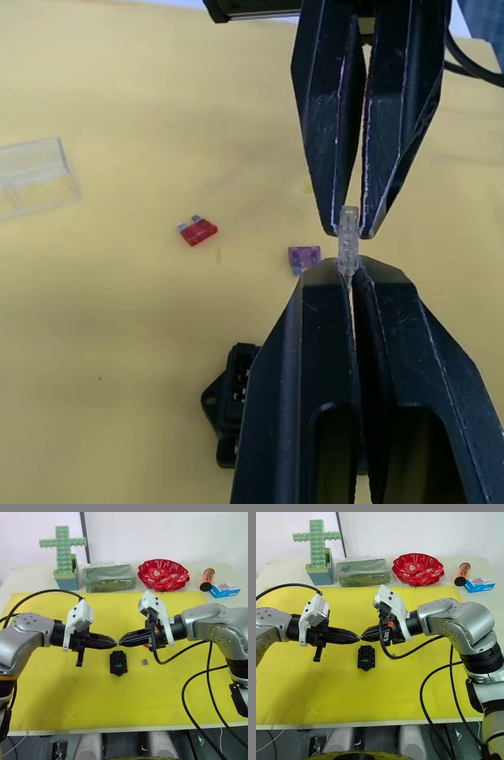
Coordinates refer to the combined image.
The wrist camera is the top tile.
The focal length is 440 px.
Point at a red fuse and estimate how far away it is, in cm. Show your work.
Location: (198, 233)
Edges: (183, 237), (209, 221)
Size in the image = sqrt((209 - 183)^2 + (237 - 221)^2) = 31 px
Actual size ≈ 1.7 cm
Depth = focal length * actual size / size in the image = 440 * 1.7 / 31 = 24.1 cm
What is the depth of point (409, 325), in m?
0.07
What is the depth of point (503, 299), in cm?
23.7
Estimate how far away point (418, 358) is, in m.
0.06
